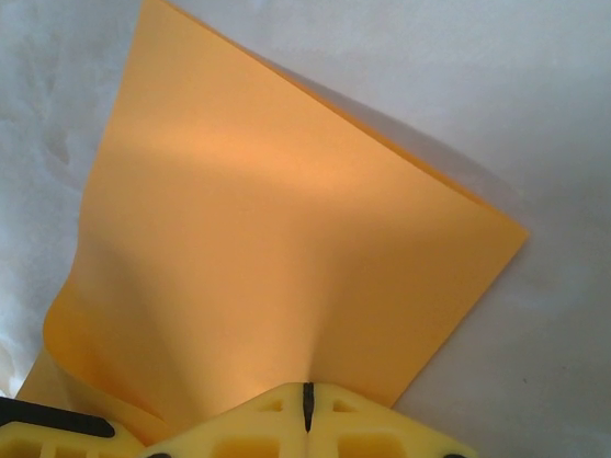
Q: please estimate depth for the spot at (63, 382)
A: around 13.7 centimeters
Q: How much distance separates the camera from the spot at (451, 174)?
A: around 7.3 centimeters
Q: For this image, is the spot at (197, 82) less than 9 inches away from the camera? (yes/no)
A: yes
